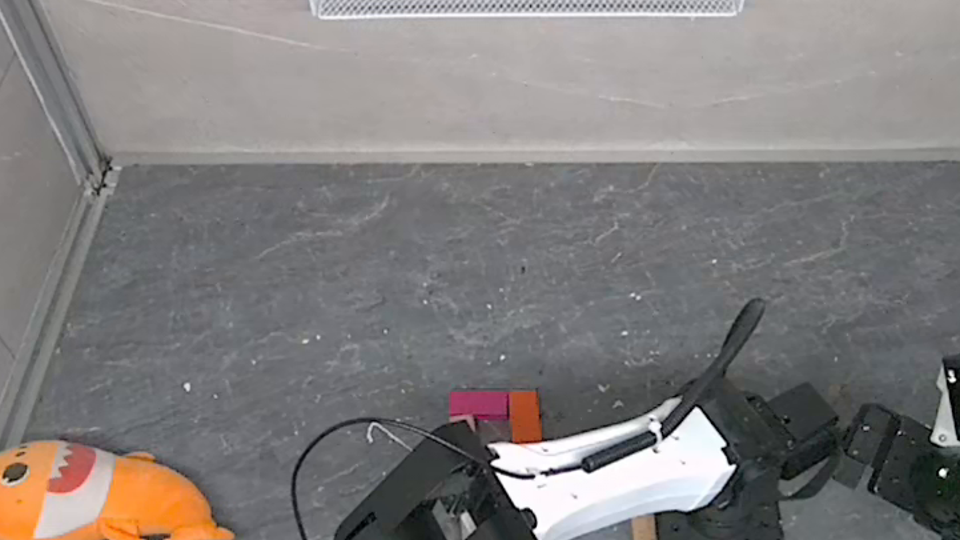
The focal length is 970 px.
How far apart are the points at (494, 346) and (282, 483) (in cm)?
26.2
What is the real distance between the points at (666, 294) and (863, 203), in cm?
29.6
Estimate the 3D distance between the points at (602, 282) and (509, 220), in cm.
14.1
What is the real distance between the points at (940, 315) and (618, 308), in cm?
36.1
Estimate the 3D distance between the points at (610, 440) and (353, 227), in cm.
62.7
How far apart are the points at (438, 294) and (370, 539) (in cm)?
54.1
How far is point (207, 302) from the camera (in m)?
1.09
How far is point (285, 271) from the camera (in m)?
1.12
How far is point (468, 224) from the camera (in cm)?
117.0
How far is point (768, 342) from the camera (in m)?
1.06
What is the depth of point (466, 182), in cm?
121.2
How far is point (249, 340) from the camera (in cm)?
106.2
